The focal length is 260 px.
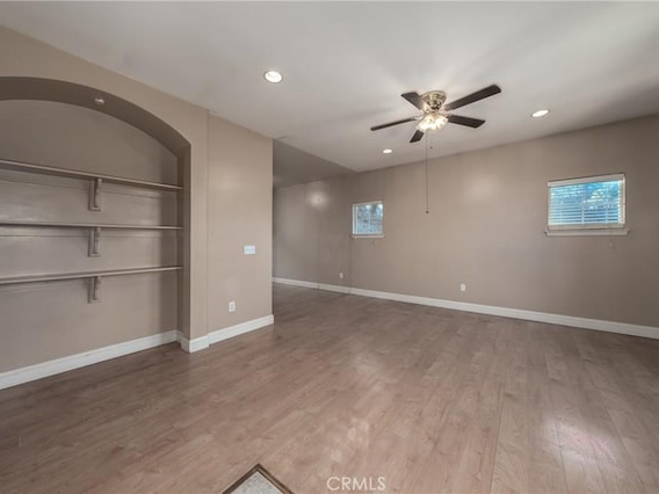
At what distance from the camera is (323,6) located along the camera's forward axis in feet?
5.55

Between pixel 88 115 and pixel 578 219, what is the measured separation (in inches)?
243

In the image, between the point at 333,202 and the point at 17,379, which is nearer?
the point at 17,379

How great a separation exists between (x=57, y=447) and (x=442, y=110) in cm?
405

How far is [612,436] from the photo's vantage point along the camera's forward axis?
1669 millimetres

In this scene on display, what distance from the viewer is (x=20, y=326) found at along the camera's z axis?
7.39ft

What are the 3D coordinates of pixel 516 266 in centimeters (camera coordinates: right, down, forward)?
(301, 31, 415)

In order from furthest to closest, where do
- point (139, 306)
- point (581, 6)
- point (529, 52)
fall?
1. point (139, 306)
2. point (529, 52)
3. point (581, 6)

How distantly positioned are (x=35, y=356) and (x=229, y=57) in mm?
3156

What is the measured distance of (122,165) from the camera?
282 centimetres

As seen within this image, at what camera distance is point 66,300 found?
2.50 meters

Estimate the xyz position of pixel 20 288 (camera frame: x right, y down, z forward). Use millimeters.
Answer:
(-2716, 362, 2260)

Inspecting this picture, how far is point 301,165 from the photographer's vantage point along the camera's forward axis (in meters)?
5.39

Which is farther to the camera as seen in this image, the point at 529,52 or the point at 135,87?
the point at 135,87

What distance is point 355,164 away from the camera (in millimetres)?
5262

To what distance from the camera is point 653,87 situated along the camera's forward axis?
2.62 m

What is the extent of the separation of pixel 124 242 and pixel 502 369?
13.7ft

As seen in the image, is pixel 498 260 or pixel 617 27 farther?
pixel 498 260

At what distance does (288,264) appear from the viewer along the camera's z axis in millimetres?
7355

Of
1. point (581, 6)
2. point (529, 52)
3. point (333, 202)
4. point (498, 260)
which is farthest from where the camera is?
point (333, 202)

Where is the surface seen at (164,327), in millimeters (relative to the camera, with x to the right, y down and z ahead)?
(-2020, 984, 3143)

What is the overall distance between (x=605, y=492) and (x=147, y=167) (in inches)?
175

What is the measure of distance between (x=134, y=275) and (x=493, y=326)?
4.79m
